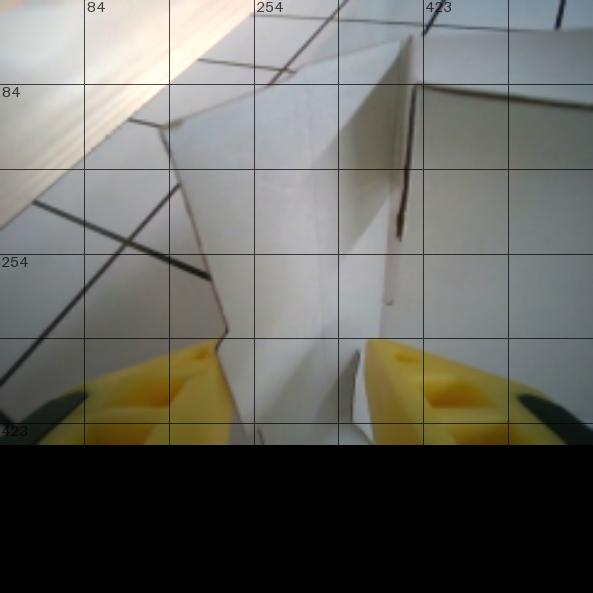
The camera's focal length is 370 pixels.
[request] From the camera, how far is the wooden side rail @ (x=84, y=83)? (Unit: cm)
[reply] It's 27.1 centimetres away.
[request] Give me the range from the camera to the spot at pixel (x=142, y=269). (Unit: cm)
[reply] Somewhere near 20.8 centimetres.
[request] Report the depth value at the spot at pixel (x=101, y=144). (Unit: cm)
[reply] The spot at pixel (x=101, y=144) sits about 29.5 centimetres away.
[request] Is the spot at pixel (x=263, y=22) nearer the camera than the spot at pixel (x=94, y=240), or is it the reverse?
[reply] Pretty sure it's the spot at pixel (x=94, y=240).
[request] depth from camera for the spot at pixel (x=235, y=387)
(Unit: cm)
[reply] About 7.9 centimetres from the camera.
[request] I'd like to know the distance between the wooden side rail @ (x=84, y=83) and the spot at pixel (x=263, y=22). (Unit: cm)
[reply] roughly 20.5 centimetres
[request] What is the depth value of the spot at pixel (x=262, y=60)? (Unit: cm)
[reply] About 33.8 centimetres.
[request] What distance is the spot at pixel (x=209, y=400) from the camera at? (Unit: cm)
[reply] 6.8 centimetres, roughly.
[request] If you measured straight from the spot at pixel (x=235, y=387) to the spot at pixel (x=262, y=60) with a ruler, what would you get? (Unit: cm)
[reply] approx 32.0 centimetres
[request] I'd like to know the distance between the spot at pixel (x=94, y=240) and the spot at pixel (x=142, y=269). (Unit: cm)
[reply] Roughly 4.6 centimetres.
